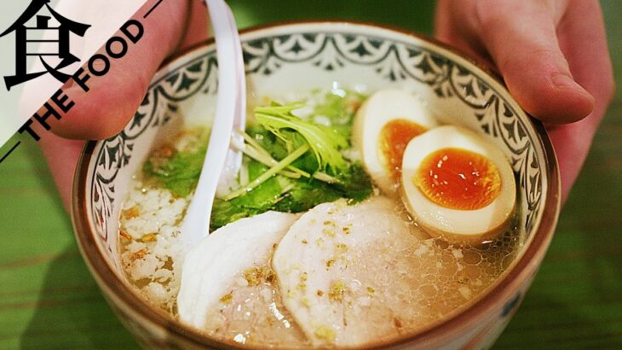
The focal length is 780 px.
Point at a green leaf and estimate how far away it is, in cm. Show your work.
Location: (307, 131)
Edges: (257, 107), (346, 163)
Apparent size = sqrt((346 - 257)**2 + (163 - 107)**2) = 105 px
Real size ~ 4.8 cm
Distance = focal length * real size / apparent size = 780 * 4.8 / 105 = 35.7 cm
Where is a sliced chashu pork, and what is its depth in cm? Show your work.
Location: (349, 273)
Edges: (336, 201), (363, 343)
Apparent size = sqrt((363 - 336)**2 + (343 - 201)**2) = 145 px
Real size ~ 5.7 cm
Distance = focal length * real size / apparent size = 780 * 5.7 / 145 = 30.7 cm
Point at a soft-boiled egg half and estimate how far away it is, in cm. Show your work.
Location: (457, 185)
Edges: (412, 139), (503, 230)
Apparent size = sqrt((503 - 412)**2 + (230 - 139)**2) = 129 px
Real size ~ 5.6 cm
Distance = focal length * real size / apparent size = 780 * 5.6 / 129 = 33.9 cm
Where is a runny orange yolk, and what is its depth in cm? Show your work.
Location: (458, 179)
Edges: (416, 173), (500, 185)
Apparent size = sqrt((500 - 416)**2 + (185 - 173)**2) = 85 px
Real size ~ 3.8 cm
Distance = focal length * real size / apparent size = 780 * 3.8 / 85 = 34.9 cm
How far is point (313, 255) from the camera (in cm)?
31.4
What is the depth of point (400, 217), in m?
0.341
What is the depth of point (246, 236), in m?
0.324
